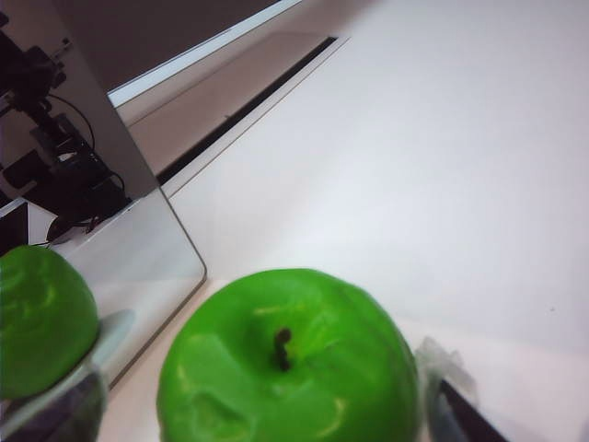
Roughly how far is the spot at pixel <258, 211> from the spot at pixel <416, 279> in the actual scene in cm? 11.1
Along the optical axis, what's the offset from the spot at pixel <436, 405> to the spot at pixel <43, 108> in cm? 6.3
Tell me how far it is between the spot at pixel <43, 108> and the spot at pixel <399, 215>. Use cm. 19.3
How far off is the spot at pixel <399, 215> from whoever took this picture in cm? 26.1
Is the camera more than 10 centimeters away from the spot at pixel <416, 279>? Yes.
Depth check: which is nearer the camera, the spot at pixel <412, 16> or the spot at pixel <265, 401>? spot at pixel <265, 401>
